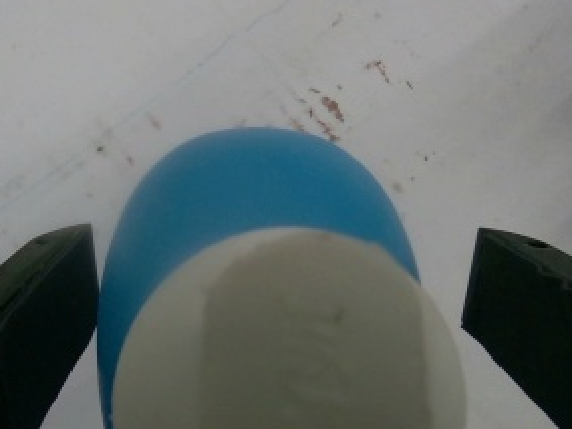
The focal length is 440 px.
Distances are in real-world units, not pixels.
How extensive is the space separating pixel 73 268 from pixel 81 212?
0.147 metres

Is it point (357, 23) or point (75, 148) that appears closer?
point (75, 148)

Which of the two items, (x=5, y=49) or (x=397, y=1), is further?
(x=397, y=1)

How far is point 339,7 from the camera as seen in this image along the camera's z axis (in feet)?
0.799

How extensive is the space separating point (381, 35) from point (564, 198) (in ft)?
0.436

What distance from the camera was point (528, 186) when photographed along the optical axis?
0.251 meters

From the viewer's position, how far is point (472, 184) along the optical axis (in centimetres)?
24.7

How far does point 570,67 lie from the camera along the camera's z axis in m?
0.259

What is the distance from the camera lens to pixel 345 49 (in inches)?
9.54

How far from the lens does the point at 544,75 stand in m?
0.256

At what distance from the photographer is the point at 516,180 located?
0.822 feet

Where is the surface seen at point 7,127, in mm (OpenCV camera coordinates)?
(-146, -46, 213)

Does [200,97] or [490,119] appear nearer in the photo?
[200,97]

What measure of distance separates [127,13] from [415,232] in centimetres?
19.4

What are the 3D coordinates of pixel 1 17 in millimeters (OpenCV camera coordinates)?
(-152, -106, 217)

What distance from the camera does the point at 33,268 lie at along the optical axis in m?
0.073

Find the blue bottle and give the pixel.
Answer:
(262, 206)

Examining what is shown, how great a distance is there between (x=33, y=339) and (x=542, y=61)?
0.282m
